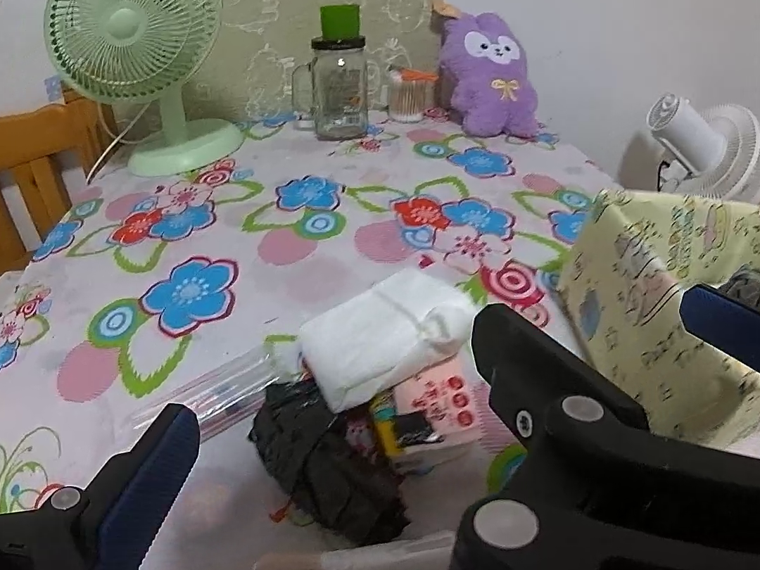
> To place the crumpled black bag near 336,464 at the pale yellow patterned box near 646,302, would a person move it down or up in the picture?
Options: up | down
up
> camera fixed. does the pale yellow patterned box near 646,302 move left or right to get centred horizontally?
Options: left | right
left
> Can you tell me if the pale yellow patterned box near 646,302 is right or left of the white folded soft pack in this shot?
Options: left | right
right
> Considering only the vertical axis of the image, is the white folded soft pack down or up from the crumpled black bag near 336,464?
Options: up | down
up
